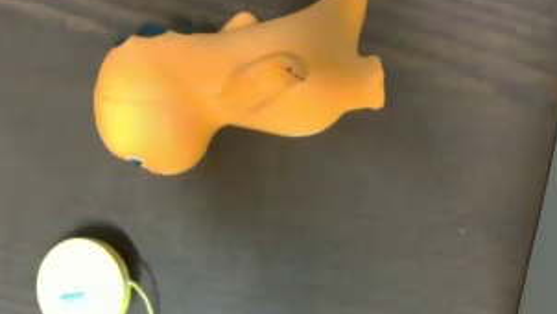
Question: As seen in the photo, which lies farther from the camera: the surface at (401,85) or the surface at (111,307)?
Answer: the surface at (401,85)

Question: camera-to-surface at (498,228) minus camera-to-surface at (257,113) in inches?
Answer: ~2.0 inches

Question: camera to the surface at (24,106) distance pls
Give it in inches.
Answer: ~13.0 inches

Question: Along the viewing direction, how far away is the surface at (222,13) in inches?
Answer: ~13.8 inches

